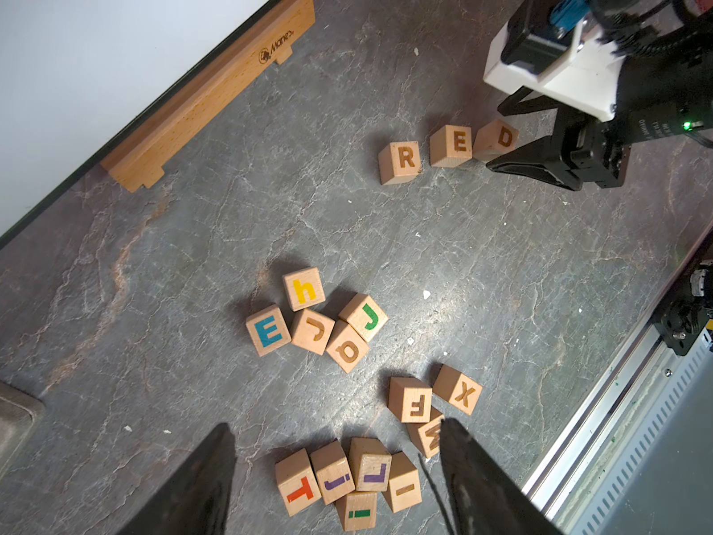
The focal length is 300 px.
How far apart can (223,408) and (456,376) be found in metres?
0.22

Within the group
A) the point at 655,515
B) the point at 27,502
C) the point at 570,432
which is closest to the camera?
the point at 27,502

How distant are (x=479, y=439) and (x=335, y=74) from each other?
390mm

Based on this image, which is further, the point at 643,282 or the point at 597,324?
the point at 643,282

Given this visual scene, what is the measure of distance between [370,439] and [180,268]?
0.23 m

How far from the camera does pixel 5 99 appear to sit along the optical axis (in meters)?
0.14

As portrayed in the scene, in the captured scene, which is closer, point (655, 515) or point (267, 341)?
point (267, 341)

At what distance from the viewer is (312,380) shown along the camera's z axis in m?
0.28

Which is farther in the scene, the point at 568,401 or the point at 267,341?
the point at 568,401

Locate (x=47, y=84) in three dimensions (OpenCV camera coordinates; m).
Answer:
(-0.163, -0.090, 0.146)

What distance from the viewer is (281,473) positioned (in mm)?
253

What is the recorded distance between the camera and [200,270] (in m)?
0.25

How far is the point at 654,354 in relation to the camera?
0.43 metres

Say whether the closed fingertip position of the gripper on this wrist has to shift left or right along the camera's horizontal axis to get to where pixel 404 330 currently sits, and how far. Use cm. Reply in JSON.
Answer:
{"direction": "right", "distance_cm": 5.4}

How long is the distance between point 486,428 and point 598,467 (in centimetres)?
17.5

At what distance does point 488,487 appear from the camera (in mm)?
69

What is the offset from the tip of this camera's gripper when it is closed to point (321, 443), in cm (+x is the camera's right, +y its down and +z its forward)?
(-2.8, 10.6, 18.8)

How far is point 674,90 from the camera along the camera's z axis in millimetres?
204

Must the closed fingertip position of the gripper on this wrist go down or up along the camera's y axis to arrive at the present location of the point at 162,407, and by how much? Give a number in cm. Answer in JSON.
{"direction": "down", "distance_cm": 5.9}

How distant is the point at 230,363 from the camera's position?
0.26 m

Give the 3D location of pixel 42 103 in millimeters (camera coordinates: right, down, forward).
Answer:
(-168, -82, 149)

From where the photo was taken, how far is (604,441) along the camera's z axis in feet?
1.31

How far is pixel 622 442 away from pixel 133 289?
0.58 meters

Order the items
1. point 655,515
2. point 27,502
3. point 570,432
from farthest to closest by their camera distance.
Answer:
point 655,515 > point 570,432 > point 27,502

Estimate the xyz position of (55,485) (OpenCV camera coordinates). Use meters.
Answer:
(-0.231, 0.157, 0.215)

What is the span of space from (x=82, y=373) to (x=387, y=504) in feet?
0.93

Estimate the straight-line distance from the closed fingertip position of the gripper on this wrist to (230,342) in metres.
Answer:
0.19
